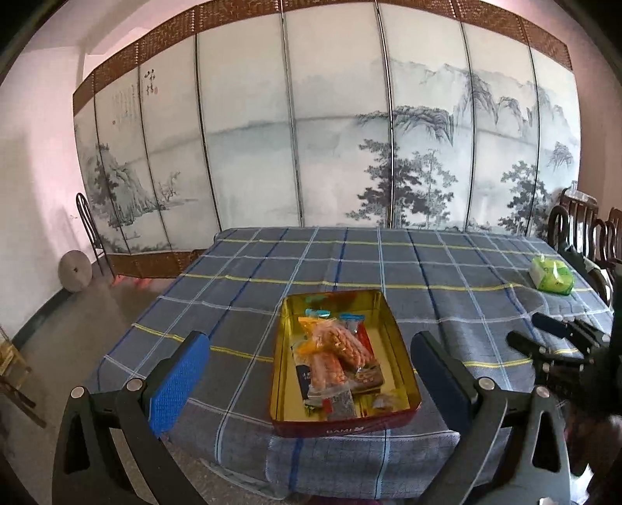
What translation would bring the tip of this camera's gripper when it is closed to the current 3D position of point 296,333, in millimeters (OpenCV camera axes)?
(-24, 85, 271)

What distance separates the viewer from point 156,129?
108.6cm

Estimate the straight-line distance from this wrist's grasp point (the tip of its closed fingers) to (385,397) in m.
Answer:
0.20

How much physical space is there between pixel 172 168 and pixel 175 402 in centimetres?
153.9

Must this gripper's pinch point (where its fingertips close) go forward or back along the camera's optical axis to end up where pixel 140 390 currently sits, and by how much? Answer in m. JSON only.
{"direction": "back", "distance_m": 0.072}

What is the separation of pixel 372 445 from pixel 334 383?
0.10m

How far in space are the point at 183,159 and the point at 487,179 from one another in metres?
1.77

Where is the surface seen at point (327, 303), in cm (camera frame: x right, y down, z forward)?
(3.1, 7.0, 42.6)

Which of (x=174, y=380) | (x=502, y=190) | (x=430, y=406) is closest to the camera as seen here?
(x=174, y=380)

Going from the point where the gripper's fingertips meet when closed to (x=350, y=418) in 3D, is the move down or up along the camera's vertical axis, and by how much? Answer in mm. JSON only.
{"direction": "down", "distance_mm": 143}

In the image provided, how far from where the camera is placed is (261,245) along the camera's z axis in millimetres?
734

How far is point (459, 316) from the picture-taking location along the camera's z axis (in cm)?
38.9

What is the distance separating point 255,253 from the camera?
688 millimetres

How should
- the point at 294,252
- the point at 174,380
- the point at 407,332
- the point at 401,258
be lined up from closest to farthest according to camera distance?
the point at 174,380
the point at 407,332
the point at 401,258
the point at 294,252

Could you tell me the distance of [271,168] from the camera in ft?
3.92

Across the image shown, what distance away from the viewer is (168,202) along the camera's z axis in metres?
1.35

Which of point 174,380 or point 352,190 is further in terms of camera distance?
point 352,190

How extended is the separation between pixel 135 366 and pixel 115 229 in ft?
6.07

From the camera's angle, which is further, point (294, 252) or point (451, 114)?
point (451, 114)

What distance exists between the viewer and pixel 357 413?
25.8 cm

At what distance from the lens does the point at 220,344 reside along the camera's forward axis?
1.263ft

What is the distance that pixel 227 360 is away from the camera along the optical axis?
13.94 inches

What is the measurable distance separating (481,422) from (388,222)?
1.26 meters

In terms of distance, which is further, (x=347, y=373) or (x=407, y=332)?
(x=407, y=332)

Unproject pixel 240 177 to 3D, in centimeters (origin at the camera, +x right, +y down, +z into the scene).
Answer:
(-38.3, -47.8, 122.6)

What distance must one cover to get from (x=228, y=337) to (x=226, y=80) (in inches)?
50.00

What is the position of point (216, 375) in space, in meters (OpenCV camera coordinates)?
(-0.146, 0.175, 0.325)
